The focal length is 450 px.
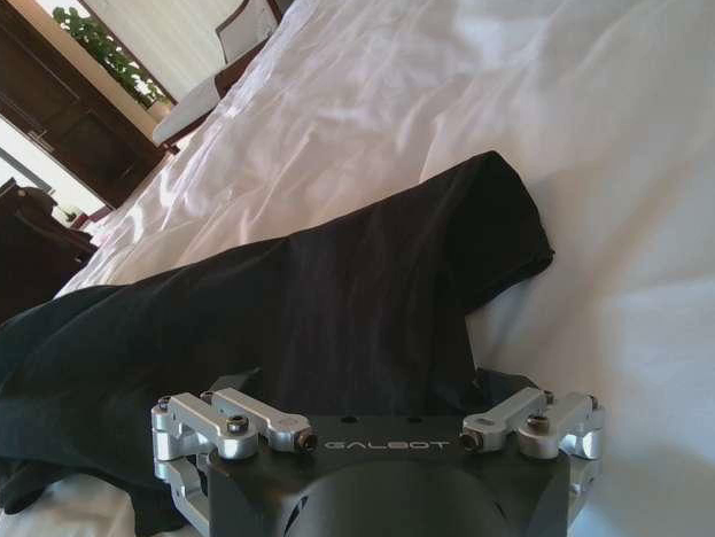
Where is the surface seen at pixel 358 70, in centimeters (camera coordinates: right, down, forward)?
(0.1, -24.3, 55.4)

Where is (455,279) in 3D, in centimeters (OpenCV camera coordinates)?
(4.7, 0.5, 21.9)

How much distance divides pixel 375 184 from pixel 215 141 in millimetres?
422

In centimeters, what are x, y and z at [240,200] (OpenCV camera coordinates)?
(-12.9, -7.5, 49.5)

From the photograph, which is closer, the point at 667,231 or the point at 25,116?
the point at 667,231

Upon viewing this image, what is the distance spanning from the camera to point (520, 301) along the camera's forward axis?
20.4 cm

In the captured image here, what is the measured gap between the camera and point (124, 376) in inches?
12.42

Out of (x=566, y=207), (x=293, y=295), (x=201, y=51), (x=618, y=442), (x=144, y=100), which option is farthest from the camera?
(x=144, y=100)

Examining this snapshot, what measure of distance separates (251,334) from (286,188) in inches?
7.82

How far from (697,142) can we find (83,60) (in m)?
5.686

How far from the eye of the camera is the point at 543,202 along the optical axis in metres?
0.225

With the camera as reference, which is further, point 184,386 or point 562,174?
point 184,386

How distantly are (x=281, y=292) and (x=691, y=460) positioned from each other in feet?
0.714

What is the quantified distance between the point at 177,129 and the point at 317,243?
3.845 meters

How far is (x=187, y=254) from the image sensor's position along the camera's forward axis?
0.470 metres

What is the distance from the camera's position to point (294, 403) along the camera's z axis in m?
0.232

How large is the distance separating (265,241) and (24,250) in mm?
3366

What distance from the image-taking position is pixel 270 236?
1.276 feet

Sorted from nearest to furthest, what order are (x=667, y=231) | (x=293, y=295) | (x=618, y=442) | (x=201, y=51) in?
(x=618, y=442), (x=667, y=231), (x=293, y=295), (x=201, y=51)

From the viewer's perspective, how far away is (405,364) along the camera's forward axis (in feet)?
0.628

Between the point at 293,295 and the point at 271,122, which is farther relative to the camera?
the point at 271,122

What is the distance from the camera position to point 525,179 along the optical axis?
24.2 cm

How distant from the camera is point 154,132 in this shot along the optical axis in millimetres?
3791
